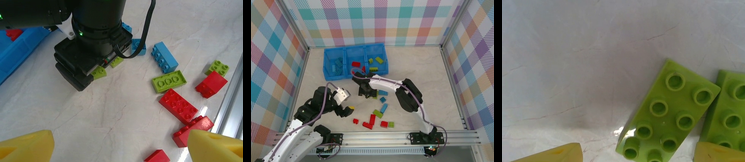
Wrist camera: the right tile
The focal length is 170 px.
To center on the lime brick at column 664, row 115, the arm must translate right.
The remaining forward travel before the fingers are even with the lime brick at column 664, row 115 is 8 mm.
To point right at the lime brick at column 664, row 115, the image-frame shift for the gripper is up.
